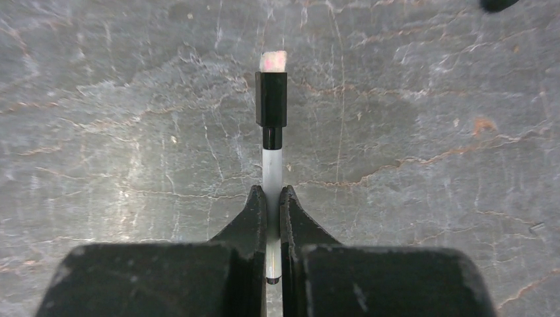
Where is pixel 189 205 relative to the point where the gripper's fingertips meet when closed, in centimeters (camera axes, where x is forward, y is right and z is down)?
(2.6, -5.3, 1.1)

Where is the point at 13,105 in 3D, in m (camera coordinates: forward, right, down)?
(0.158, -0.148, -0.030)

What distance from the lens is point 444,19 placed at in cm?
19.2

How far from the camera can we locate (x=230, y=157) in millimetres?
177

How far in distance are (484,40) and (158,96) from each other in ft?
0.727

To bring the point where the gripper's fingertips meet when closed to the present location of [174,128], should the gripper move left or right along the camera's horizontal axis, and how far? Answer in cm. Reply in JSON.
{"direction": "left", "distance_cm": 6.1}

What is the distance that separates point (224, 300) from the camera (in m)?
0.033

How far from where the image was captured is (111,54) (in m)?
0.163

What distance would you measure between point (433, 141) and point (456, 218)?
5.9 centimetres

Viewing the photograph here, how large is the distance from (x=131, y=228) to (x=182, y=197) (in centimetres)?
3.5

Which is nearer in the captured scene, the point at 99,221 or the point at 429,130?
the point at 99,221

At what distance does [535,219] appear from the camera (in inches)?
8.41

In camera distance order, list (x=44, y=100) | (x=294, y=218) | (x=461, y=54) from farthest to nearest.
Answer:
(x=461, y=54) → (x=44, y=100) → (x=294, y=218)

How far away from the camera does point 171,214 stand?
0.174 metres

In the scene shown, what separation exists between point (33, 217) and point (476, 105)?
293 mm

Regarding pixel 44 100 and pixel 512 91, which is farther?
pixel 512 91

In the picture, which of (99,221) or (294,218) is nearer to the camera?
(294,218)

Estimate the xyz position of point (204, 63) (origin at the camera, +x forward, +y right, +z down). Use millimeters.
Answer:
(171, -45, -58)

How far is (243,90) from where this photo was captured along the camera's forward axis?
17.5 cm

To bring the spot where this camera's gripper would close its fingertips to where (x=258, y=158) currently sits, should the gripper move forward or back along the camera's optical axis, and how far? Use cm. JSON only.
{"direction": "forward", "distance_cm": 3.0}

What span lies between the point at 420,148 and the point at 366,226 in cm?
6.5

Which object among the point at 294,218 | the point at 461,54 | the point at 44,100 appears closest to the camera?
the point at 294,218

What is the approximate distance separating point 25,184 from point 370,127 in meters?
0.210

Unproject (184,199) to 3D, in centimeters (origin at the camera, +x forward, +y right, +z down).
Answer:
(17.5, -5.8, 2.5)

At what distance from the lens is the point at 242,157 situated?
0.178 m

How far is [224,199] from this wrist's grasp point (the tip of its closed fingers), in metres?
0.044

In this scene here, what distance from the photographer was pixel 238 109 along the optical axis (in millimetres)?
176
